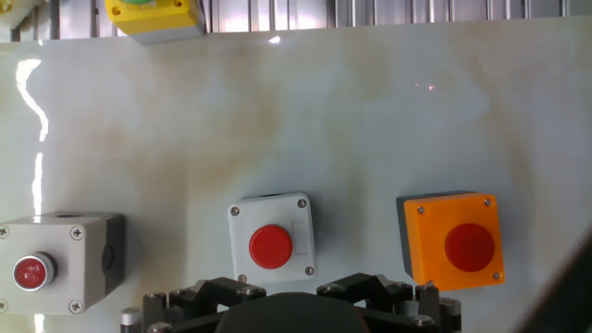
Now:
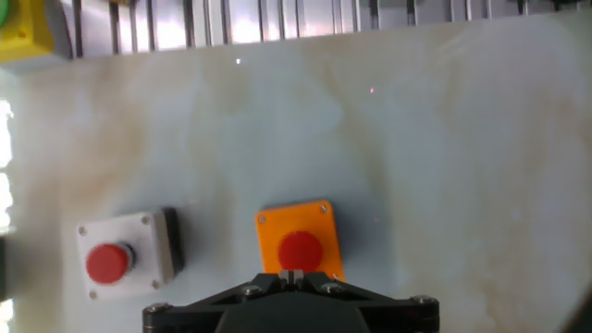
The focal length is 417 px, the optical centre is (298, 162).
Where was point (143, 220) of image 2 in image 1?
[299, 203]
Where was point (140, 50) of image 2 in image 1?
[277, 27]
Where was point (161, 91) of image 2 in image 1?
[297, 71]
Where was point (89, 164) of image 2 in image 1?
[220, 143]
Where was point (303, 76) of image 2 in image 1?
[447, 62]
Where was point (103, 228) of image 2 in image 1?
[256, 209]
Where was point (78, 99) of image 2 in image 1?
[211, 75]
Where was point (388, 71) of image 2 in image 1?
[537, 62]
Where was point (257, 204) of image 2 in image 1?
[392, 195]
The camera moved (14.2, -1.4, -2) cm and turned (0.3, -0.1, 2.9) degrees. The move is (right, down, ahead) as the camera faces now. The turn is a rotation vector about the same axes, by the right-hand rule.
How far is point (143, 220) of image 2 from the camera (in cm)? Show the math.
In image 1: (299, 203)
Lens distortion: small
Without the rotation = (299, 203) rotated by (-0.3, 0.1, -2.9) degrees = (302, 205)
Disparity in x = 302 - 143 = 159 px
Pixels from centre = 302 - 298 = 4 px
Depth = (focal length * move right - pixels from centre * move ahead) / disparity = (417 * 14.2 - 4 * (-2)) / 159 = (5921.4 - (-8)) / 159 = 5929.4 / 159 = 37.3 cm
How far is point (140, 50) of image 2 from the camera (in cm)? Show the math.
In image 1: (277, 27)
Lens distortion: small
Without the rotation = (277, 27) rotated by (-0.3, 0.1, -2.9) degrees = (271, 31)
Disparity in x = 271 - 140 = 131 px
Pixels from centre = 271 - 298 = -27 px
Depth = (focal length * move right - pixels from centre * move ahead) / disparity = (417 * 14.2 - (-27) * (-2)) / 131 = (5921.4 - 54) / 131 = 5867.4 / 131 = 44.8 cm
